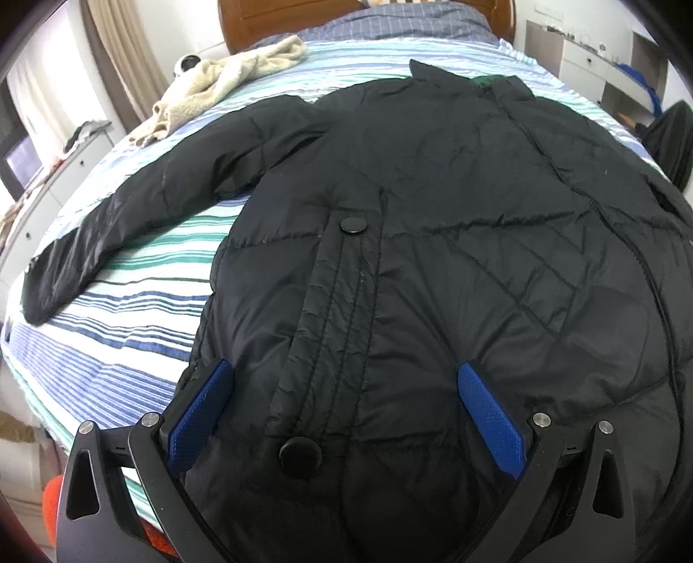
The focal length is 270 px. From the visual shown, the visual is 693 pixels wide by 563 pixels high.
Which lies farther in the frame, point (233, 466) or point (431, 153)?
point (431, 153)

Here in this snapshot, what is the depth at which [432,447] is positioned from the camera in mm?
81

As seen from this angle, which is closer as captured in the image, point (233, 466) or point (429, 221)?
point (233, 466)

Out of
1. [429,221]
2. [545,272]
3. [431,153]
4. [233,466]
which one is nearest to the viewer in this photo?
[233,466]

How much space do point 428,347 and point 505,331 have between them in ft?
0.12

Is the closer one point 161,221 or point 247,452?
point 247,452

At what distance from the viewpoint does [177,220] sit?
0.648 feet

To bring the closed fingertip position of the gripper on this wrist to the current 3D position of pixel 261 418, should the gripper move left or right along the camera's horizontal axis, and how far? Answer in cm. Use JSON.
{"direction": "left", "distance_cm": 3.1}

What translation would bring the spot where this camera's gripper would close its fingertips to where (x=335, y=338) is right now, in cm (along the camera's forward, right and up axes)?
(-2.7, -0.3, 1.5)

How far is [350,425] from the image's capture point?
8.7cm

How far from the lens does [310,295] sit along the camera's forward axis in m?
0.12

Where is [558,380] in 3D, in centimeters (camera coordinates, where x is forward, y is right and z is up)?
(7.7, 8.6, -3.8)

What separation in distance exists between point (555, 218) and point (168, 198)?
0.29 metres

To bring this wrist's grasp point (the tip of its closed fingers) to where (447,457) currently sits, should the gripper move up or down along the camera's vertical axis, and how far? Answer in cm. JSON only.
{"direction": "down", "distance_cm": 2.8}

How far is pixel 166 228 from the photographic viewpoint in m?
0.20

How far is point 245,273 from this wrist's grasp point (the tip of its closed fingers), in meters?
0.07

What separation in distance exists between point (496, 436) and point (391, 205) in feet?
0.42

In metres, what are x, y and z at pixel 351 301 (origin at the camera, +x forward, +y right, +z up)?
(0.113, 0.003, -0.006)

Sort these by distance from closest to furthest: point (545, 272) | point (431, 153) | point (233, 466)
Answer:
point (233, 466) < point (545, 272) < point (431, 153)

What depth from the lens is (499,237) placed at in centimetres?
12.3

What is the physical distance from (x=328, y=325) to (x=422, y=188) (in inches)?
4.18

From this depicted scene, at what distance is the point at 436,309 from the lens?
109 millimetres

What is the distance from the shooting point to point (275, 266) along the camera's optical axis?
131 millimetres

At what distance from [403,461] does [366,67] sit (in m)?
0.67

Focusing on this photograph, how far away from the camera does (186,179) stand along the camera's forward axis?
0.19 metres

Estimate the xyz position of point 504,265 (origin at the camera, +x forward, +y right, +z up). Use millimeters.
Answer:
(113, 78, 10)

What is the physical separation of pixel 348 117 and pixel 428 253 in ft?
0.63
